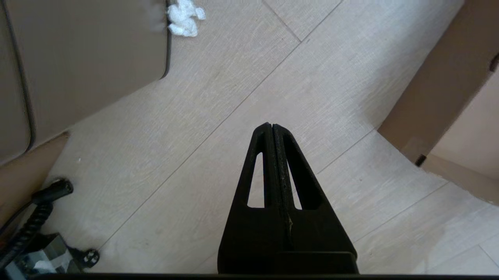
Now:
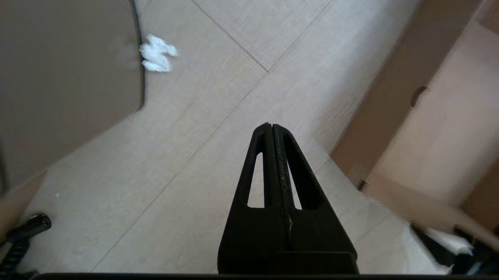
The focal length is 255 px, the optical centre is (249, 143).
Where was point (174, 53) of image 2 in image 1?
[203, 16]
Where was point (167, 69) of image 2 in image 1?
[194, 34]
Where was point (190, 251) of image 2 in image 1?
[207, 226]
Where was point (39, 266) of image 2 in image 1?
[61, 230]
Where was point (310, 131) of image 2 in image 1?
[341, 110]
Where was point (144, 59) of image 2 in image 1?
[171, 22]
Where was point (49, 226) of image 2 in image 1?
[71, 191]
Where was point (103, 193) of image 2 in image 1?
[123, 162]
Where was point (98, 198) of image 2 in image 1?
[118, 167]
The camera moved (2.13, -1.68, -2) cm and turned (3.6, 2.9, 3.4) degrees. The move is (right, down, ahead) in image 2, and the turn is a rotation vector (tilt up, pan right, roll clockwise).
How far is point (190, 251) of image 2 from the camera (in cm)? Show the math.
Match in image 1: (207, 226)
Lens distortion: small
Corrected for the turn = (207, 226) rotated by (-3.6, -2.9, -3.4) degrees = (198, 248)
Shift in x = 198 - 190 = 8 px, too small to triangulate
Depth ~ 56.6 cm
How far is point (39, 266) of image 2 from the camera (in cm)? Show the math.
Match in image 1: (61, 230)
Lens distortion: small
Corrected for the turn = (61, 230) rotated by (-3.6, -2.9, -3.4) degrees = (41, 265)
Shift in x = 41 - 39 = 2 px, too small to triangulate
Depth ~ 56.7 cm
